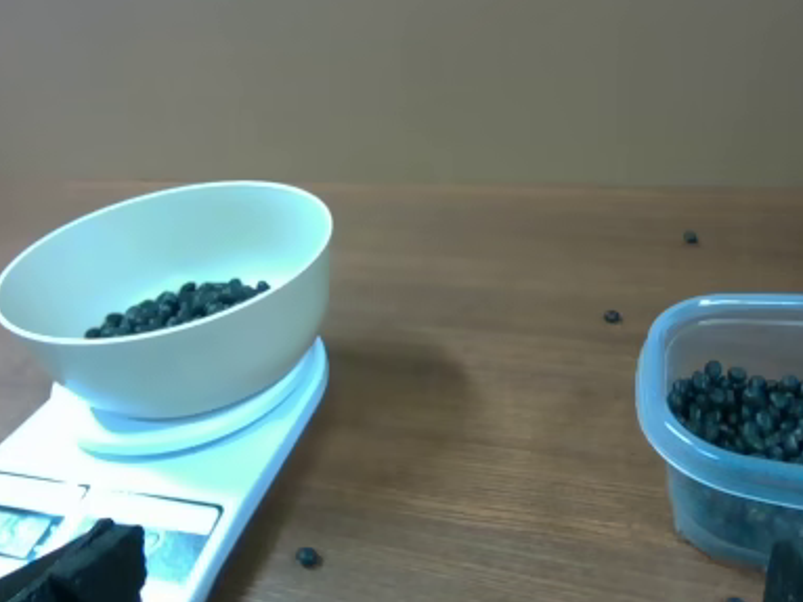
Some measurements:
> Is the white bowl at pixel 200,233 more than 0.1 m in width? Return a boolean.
true
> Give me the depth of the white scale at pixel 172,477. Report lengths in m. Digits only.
0.323
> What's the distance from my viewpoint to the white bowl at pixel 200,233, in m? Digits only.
0.419
